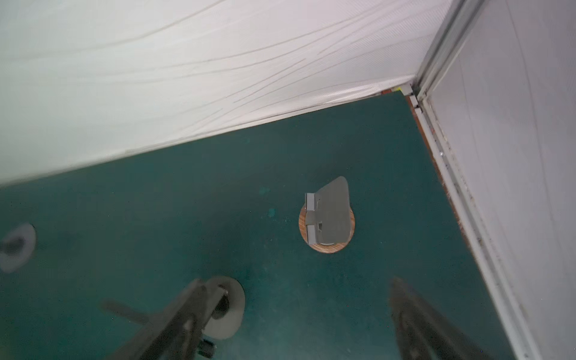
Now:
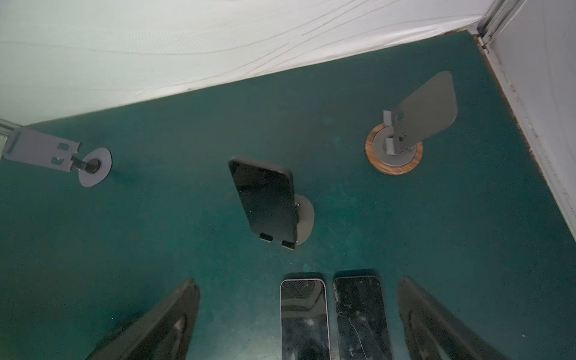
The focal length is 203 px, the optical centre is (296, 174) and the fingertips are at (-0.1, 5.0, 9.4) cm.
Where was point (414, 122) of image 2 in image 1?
[327, 217]
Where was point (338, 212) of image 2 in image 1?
[269, 297]
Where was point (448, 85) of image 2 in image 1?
[345, 194]
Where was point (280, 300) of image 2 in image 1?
out of view
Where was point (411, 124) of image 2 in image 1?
[325, 217]
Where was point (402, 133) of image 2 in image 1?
[321, 223]
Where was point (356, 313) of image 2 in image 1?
out of view
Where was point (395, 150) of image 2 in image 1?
[317, 238]
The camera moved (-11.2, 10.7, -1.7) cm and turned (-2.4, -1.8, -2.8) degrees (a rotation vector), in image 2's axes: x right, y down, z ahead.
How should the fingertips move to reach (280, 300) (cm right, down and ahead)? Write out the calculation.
In image 1: out of view, so can't triangulate
Estimated depth ≈ 32.2 cm
Right of the camera ≈ -2.5 cm
Down from the camera ≈ 18.7 cm
From the fingertips = (right, down, depth) - fingertips = (-2.5, 18.7, 32.2) - (-0.1, 5.0, 9.4) = (-2.4, 13.7, 22.8) cm
Between the fingers? no
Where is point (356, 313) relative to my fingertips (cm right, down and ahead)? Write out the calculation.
In image 1: out of view, so can't triangulate
Estimated depth ≈ 29.6 cm
Right of the camera ≈ 8.8 cm
Down from the camera ≈ 19.0 cm
From the fingertips = (right, down, depth) - fingertips = (8.8, 19.0, 29.6) - (-0.1, 5.0, 9.4) = (8.9, 14.0, 20.2) cm
Between the fingers? no
